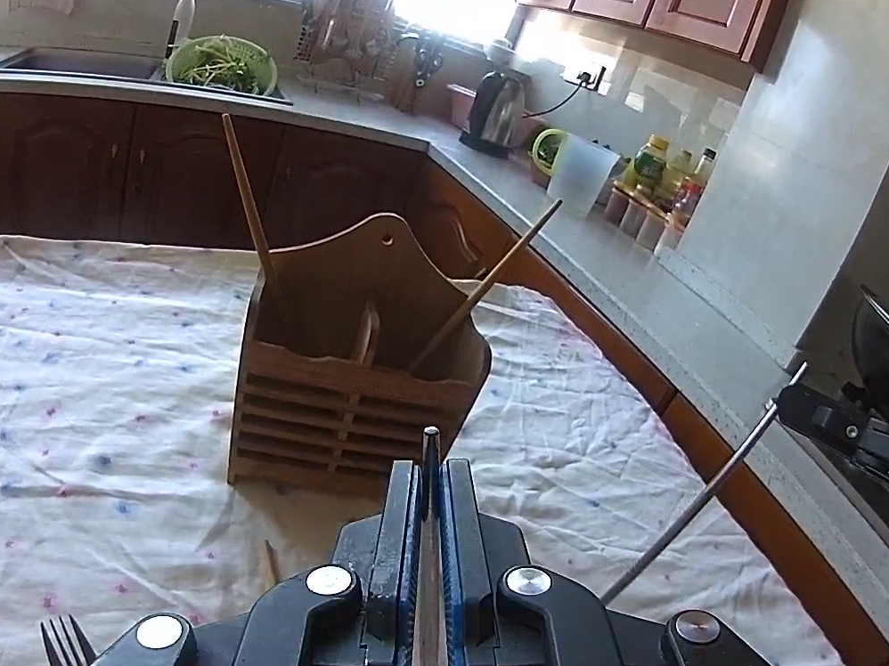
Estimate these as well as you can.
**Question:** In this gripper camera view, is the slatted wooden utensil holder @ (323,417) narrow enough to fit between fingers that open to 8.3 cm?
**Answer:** no

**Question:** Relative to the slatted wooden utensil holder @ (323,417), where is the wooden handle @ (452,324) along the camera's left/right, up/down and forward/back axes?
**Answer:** right by 7.9 cm, up by 5.7 cm, forward by 3.5 cm

